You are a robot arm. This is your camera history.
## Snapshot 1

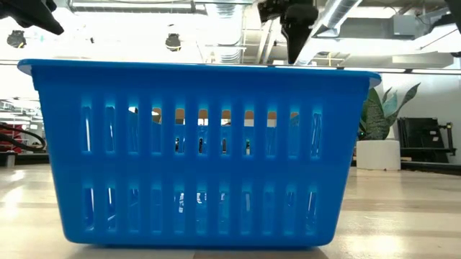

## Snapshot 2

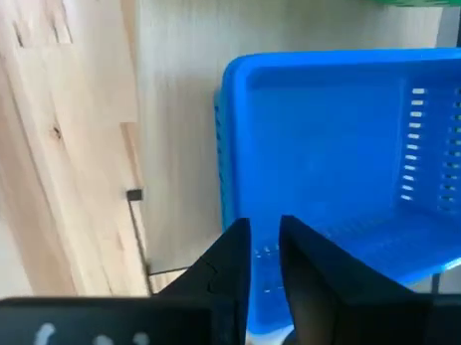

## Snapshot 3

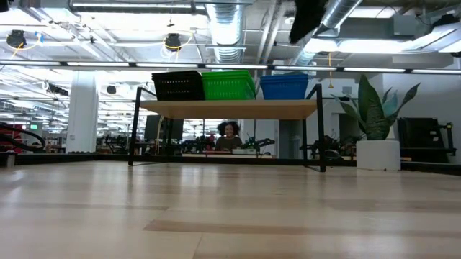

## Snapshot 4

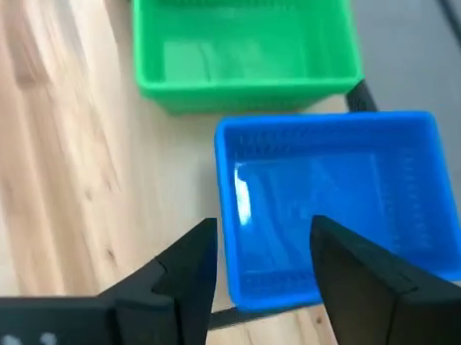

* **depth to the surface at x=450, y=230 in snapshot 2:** 0.213 m.
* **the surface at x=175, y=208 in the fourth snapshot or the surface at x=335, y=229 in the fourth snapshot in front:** The surface at x=335, y=229 in the fourth snapshot.
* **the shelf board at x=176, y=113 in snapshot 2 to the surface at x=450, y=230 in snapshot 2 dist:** 0.193 m.
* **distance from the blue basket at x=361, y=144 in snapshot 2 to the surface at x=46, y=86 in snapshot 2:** 0.249 m.
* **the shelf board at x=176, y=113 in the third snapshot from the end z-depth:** 0.163 m.
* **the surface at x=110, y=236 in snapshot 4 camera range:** 0.381 m.
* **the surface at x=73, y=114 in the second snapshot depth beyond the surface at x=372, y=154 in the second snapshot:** 0.061 m.
